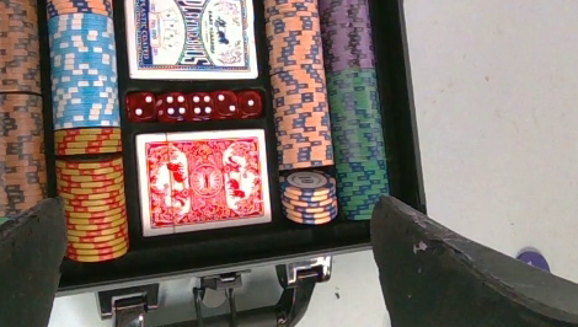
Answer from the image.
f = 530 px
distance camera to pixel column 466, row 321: 0.097 m
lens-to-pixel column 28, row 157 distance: 0.277 m
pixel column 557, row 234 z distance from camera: 0.548 m
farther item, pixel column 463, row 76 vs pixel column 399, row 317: Pixel column 463, row 76
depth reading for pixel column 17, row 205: 0.271 m
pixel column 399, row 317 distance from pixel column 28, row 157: 0.227 m
